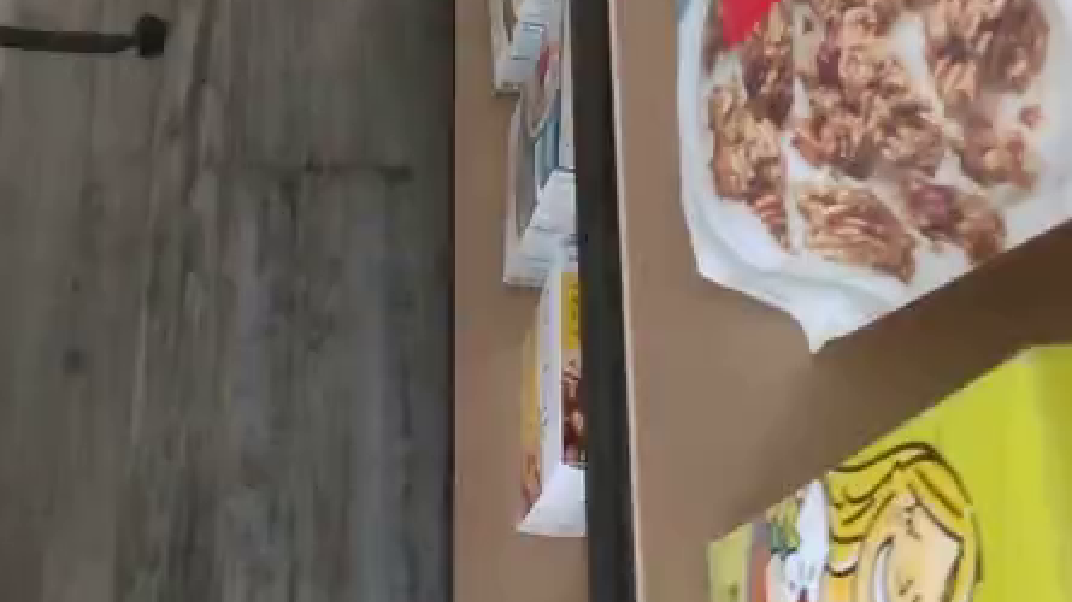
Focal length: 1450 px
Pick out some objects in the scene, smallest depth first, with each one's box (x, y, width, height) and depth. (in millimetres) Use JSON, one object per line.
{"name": "small white box", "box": [518, 248, 67, 289], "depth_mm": 822}
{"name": "small white box", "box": [503, 2, 73, 285], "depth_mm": 926}

